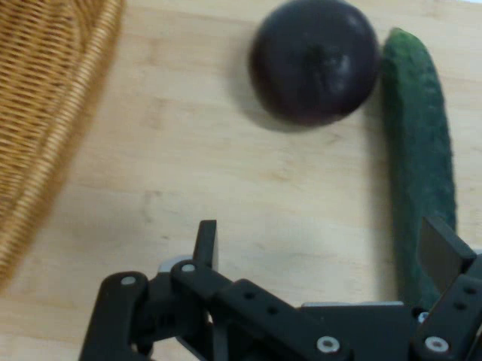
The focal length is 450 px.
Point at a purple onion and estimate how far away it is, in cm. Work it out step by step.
Location: (315, 61)
Edge pixels: (249, 63), (379, 63)
Apparent size = 379 - 249 = 130 px
Real size ~ 8.1 cm
Depth = focal length * real size / apparent size = 450 * 8.1 / 130 = 28.0 cm
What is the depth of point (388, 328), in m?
0.109
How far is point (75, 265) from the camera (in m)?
0.289
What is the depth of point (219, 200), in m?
0.306
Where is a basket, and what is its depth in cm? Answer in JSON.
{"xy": [45, 113], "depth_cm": 31.4}
